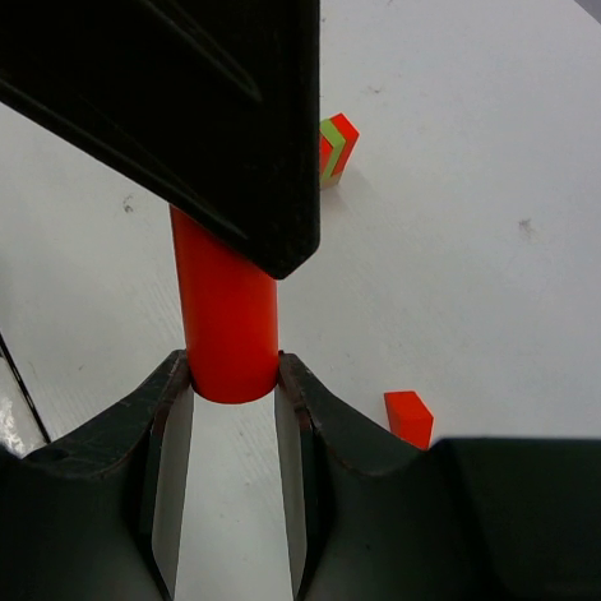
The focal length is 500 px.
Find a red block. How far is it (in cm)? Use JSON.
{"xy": [408, 415], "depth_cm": 36.3}
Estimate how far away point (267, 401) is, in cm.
38.3
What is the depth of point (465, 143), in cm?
48.1
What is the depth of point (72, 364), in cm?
38.5
